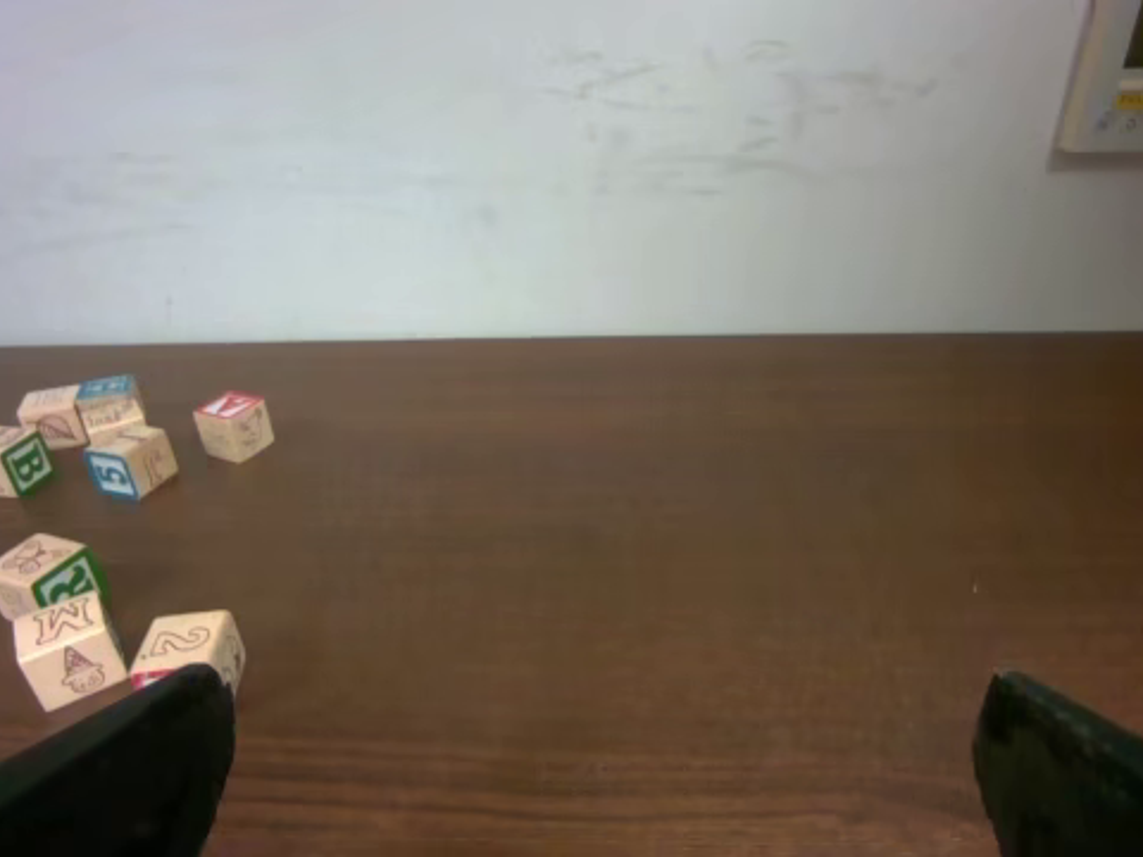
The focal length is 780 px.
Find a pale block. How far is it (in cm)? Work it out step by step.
Location: (70, 655)
Endpoints: (51, 607), (85, 696)
Size in pixels = sqrt((85 - 51)^2 + (696 - 607)^2) = 95 px
Physical size ≈ 3.9 cm
Depth = focal length * physical size / size in pixels = 780 * 3.9 / 95 = 32.0 cm
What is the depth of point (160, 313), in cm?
63.6
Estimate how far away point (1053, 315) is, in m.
0.627
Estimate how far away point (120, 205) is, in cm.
59.1
